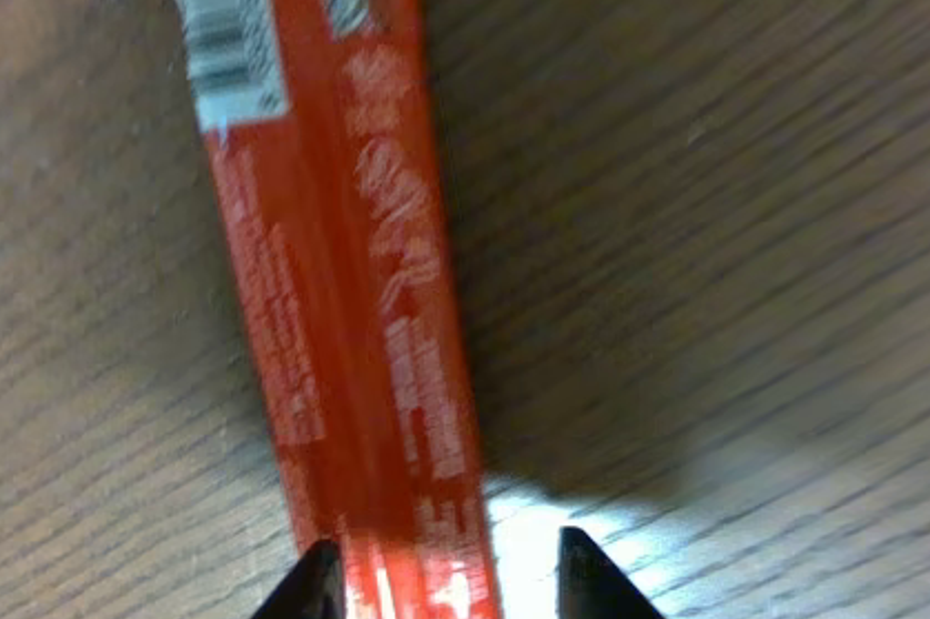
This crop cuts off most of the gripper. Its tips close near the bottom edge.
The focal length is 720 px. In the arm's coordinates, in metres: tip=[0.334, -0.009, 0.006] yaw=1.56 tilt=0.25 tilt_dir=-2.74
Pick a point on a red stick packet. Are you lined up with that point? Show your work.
Red stick packet: at (298, 5)
Going straight down, the gripper lands at: (437, 568)
Offset right in the picture: about -0.017 m
Offset up in the picture: about 0.075 m
Picture right, in the arm's axes = (cos(yaw), sin(yaw)) = (cos(1.56), sin(1.56)) = (0.011, 1.000)
Picture up, in the arm's axes = (-sin(yaw), cos(yaw)) = (-1.000, 0.011)
Move = offset right * picture right + offset up * picture up = -0.017 * (0.011, 1.000) + 0.075 * (-1.000, 0.011) = (-0.075, -0.016) m
Goal = tip + move = (0.334, -0.009) + (-0.075, -0.016) = (0.259, -0.025) m
Distance to move = sqrt((-0.075)^2 + (-0.016)^2) = 0.077 m
Lined up (within 0.02 m)? 0.077 >= 0.02, so no
